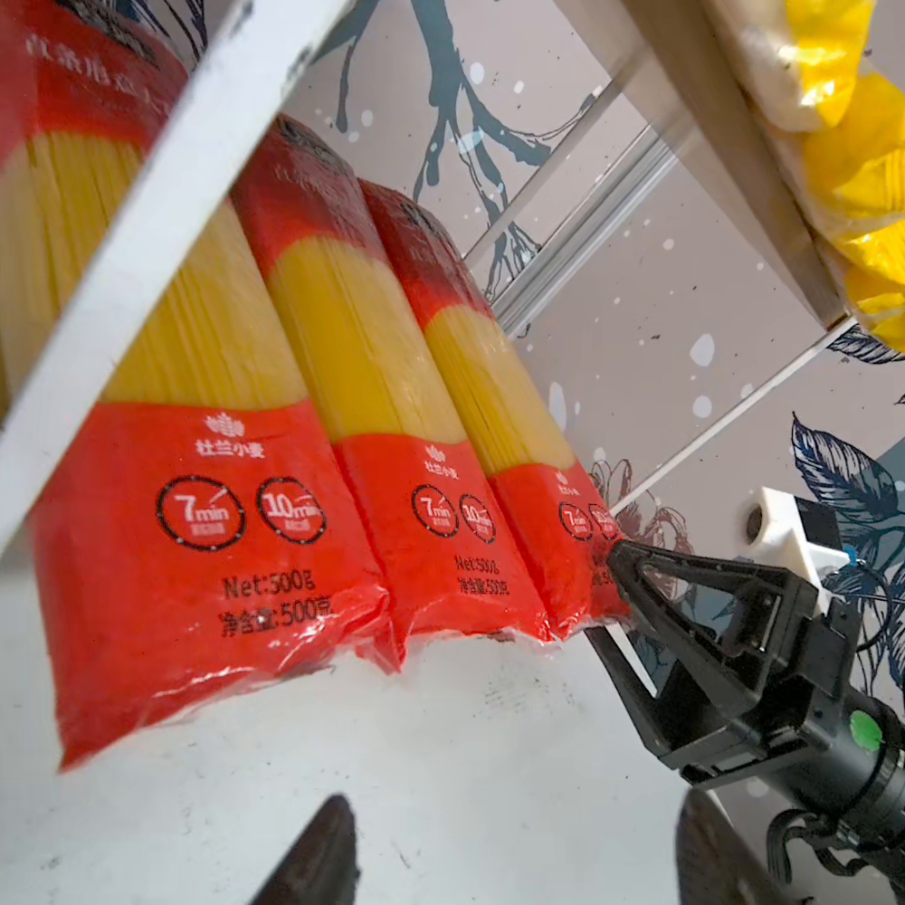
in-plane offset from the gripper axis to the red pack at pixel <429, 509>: Left: 2.7 cm, down: 2.3 cm
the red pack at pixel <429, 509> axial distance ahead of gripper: 12.9 cm
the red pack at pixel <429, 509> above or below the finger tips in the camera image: Above
